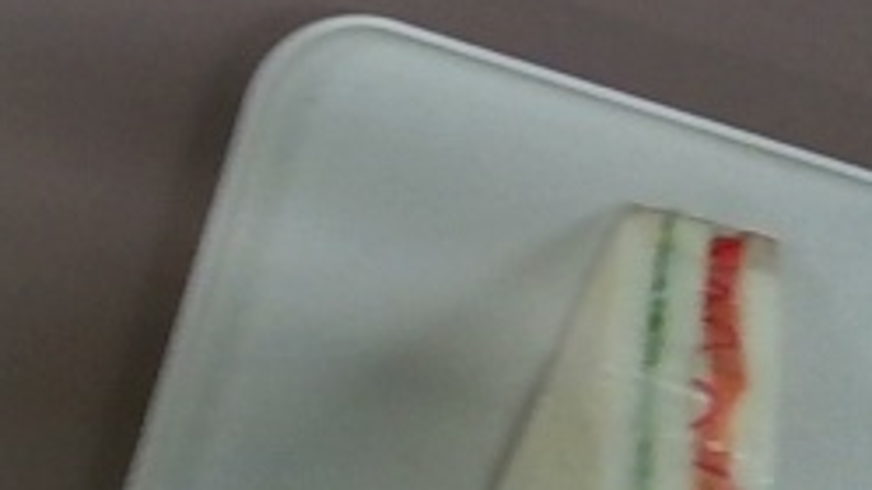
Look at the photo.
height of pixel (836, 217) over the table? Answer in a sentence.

Its height is 0.0 in.

